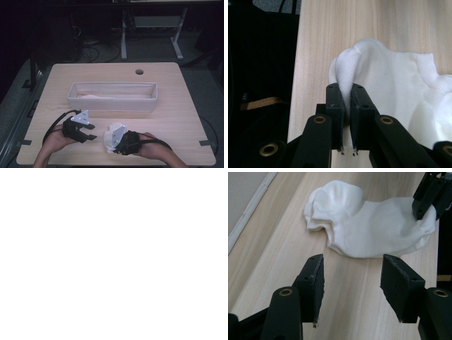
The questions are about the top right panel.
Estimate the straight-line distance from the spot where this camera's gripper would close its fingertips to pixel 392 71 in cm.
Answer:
5.6

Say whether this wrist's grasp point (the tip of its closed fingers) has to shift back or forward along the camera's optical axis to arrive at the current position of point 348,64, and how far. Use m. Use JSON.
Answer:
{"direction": "back", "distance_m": 0.018}

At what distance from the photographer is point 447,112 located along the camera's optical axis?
124 millimetres

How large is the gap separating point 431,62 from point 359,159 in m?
0.113

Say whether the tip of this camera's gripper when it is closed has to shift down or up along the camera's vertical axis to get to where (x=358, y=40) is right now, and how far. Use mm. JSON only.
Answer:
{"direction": "up", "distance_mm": 53}

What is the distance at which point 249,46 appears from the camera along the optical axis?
23.6 cm

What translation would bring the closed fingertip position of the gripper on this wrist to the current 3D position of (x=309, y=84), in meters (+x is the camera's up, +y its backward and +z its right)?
(0.006, -0.036, -0.030)

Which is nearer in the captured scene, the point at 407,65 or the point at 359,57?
the point at 359,57

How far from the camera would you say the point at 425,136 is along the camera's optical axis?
0.119 metres

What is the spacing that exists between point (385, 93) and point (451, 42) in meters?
0.116

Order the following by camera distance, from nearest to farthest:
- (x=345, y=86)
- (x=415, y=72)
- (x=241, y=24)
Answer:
(x=345, y=86) → (x=415, y=72) → (x=241, y=24)

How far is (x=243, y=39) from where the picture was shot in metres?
0.233

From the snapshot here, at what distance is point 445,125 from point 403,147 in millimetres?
87

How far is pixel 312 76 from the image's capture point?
0.150m

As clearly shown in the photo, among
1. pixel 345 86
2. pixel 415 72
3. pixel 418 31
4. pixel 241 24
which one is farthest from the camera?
pixel 241 24

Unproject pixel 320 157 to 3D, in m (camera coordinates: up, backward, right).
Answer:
(-0.024, -0.049, -0.006)

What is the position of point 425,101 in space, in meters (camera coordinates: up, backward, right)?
(-0.015, -0.136, 0.073)

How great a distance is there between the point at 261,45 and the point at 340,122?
23.1 cm

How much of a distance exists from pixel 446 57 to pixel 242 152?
0.279 m

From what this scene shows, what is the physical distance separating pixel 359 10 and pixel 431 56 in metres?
0.090

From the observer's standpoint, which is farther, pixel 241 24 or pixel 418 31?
pixel 241 24

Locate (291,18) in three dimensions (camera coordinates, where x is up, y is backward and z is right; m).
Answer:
(0.131, -0.297, -0.096)

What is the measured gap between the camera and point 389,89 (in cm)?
12.3

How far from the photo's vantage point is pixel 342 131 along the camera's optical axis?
0.249 ft

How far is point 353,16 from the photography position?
17.0 cm

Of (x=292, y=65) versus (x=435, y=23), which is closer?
(x=435, y=23)

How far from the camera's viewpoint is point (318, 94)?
0.482 ft
